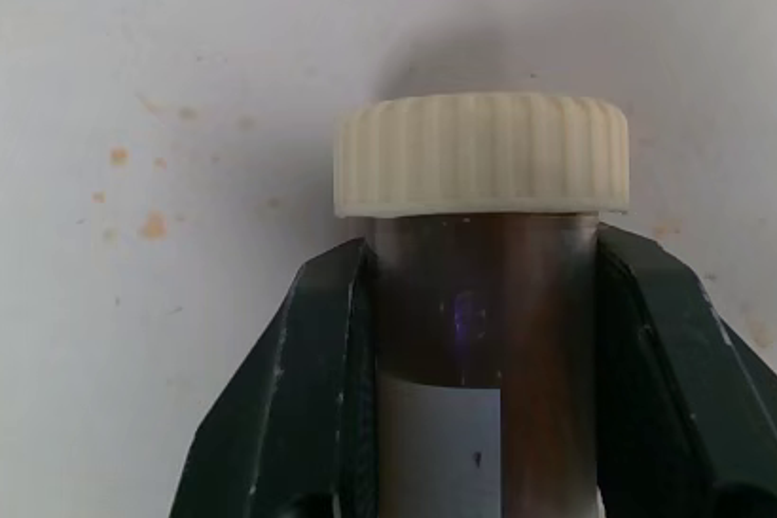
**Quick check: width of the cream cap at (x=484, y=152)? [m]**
0.013 m

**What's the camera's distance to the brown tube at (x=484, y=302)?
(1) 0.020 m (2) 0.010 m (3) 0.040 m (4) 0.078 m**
(4)

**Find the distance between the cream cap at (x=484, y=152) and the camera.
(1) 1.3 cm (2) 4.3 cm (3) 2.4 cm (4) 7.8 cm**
(4)

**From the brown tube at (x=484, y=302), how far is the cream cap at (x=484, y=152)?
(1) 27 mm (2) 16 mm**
(2)

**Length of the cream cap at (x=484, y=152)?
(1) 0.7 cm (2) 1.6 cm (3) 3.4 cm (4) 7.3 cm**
(3)

